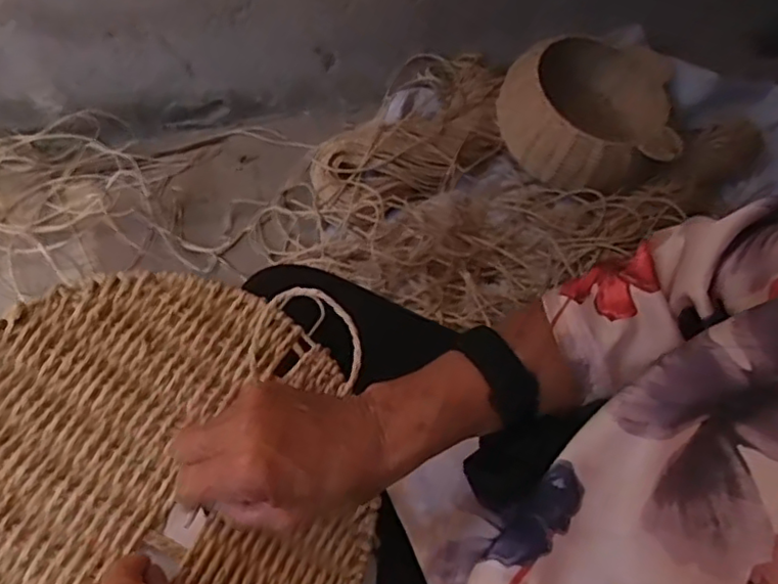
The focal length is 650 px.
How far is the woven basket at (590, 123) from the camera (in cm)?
120.7
